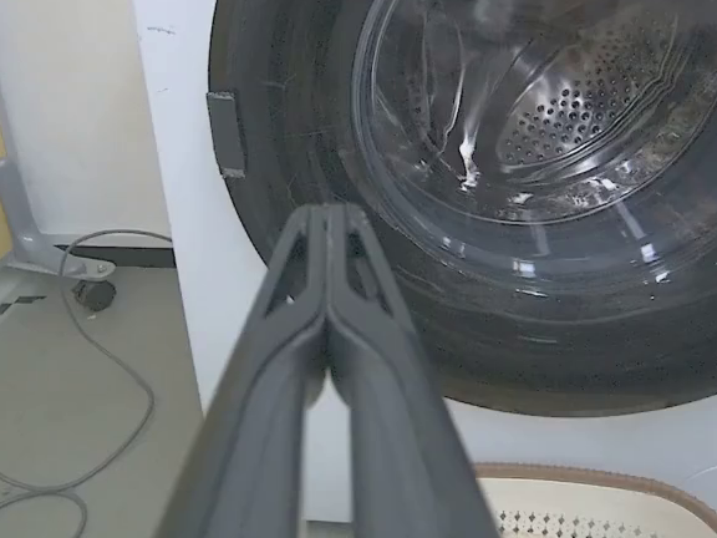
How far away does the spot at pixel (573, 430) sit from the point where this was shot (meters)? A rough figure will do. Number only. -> 0.56
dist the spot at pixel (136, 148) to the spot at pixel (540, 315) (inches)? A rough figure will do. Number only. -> 33
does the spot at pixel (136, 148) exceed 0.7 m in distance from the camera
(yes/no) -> yes
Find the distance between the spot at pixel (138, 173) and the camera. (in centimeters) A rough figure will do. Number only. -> 108
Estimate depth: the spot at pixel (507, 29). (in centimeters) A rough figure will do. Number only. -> 43
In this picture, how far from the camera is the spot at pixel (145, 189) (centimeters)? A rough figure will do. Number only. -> 110
